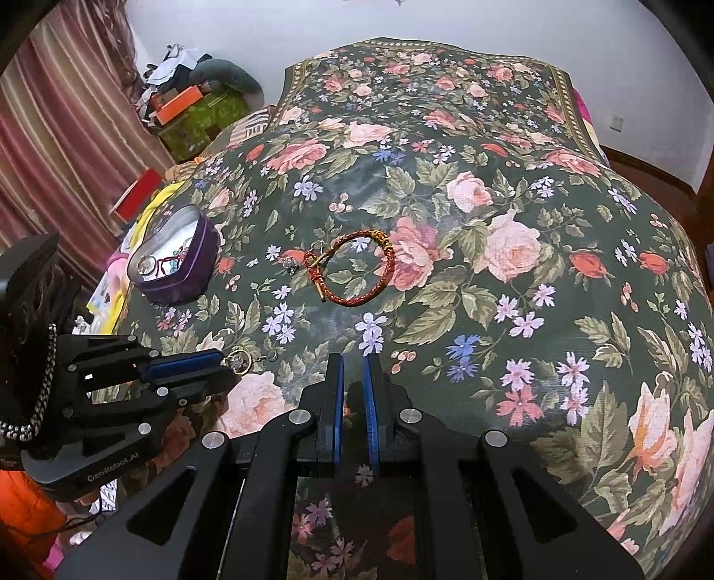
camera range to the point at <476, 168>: 181 mm
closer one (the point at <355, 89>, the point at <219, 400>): the point at <219, 400>
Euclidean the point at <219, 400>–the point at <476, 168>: 249 mm
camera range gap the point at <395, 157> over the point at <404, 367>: 77 mm
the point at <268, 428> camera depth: 73 mm
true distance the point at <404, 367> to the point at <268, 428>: 77 mm
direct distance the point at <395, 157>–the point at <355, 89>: 471 mm
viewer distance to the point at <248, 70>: 1200 mm
